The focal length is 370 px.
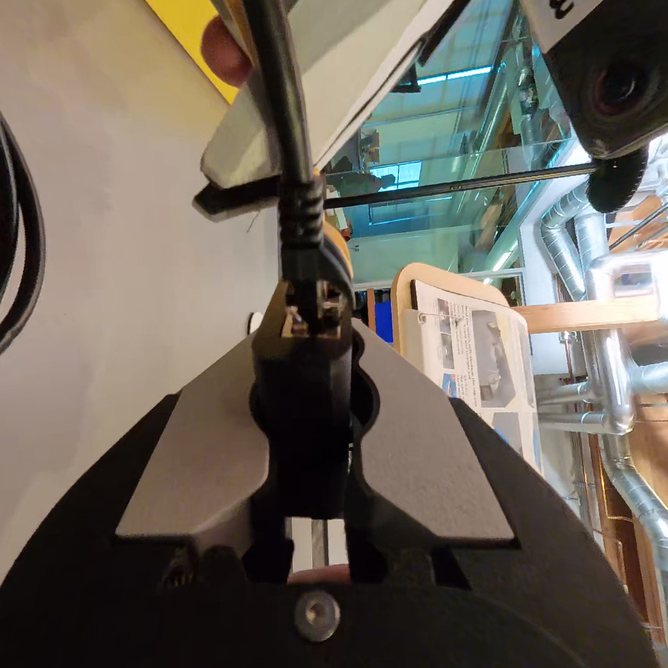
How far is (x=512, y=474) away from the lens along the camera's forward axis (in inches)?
2.93

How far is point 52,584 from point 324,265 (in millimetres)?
70

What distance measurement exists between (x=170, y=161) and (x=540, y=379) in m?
4.67

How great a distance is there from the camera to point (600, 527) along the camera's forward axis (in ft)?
11.90

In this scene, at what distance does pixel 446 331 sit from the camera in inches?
17.35

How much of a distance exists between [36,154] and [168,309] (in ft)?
0.34

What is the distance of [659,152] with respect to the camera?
9.426 ft

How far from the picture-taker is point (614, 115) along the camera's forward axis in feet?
0.47

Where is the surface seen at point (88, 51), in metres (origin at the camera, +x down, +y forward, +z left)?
(-0.137, 0.187, 0.122)

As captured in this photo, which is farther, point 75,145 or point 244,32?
point 75,145

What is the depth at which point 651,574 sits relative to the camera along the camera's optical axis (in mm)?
3221

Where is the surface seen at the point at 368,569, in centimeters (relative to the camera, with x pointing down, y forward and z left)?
(5.8, 8.7, -0.8)

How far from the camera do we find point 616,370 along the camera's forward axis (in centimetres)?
284.5

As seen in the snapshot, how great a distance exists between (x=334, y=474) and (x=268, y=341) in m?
0.04

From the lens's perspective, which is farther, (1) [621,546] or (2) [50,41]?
(1) [621,546]

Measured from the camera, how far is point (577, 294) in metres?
3.59

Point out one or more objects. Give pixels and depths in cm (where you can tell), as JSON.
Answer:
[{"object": "small black switch", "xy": [303, 377], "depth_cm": 7.7}, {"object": "black ethernet cord", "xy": [298, 223]}, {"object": "sign board", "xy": [471, 348], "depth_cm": 46.8}, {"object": "table", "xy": [112, 221], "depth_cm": 19.1}]

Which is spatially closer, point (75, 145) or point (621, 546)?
point (75, 145)
